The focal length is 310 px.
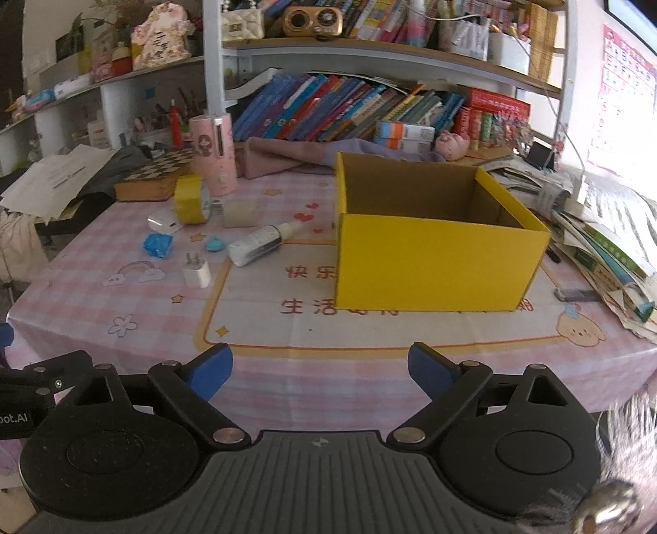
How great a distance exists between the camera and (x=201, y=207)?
1.484 ft

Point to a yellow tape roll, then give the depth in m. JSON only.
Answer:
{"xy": [190, 199], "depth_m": 0.441}

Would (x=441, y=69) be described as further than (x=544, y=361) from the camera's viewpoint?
Yes

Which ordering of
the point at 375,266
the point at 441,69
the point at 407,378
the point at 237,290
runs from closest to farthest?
1. the point at 407,378
2. the point at 375,266
3. the point at 237,290
4. the point at 441,69

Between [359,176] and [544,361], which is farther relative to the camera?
[359,176]

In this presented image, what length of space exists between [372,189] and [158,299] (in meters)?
0.35

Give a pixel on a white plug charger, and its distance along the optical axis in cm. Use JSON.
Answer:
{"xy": [197, 272], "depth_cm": 35.2}

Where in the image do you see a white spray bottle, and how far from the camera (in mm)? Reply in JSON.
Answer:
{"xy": [263, 242], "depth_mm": 402}

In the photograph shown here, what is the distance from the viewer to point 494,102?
679 millimetres

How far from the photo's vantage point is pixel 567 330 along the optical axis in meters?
0.31

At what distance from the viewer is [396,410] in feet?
0.92

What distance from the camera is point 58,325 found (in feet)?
0.97

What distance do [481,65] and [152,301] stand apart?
836mm

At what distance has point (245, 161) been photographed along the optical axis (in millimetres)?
649

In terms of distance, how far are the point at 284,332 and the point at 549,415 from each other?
0.913ft

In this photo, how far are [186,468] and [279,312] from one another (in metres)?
0.29

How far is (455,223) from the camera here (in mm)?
266

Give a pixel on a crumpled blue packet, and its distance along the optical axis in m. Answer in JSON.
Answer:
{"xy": [158, 245], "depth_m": 0.410}

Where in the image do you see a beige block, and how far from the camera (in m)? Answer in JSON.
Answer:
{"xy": [240, 214], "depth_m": 0.473}

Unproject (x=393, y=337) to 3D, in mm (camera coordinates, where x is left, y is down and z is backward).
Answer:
(-79, 66, -311)

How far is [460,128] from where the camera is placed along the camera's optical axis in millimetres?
719

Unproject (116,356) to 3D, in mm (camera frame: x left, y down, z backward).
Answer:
(227, 93, -283)

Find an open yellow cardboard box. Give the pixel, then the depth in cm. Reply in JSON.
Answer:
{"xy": [435, 263], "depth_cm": 29.6}
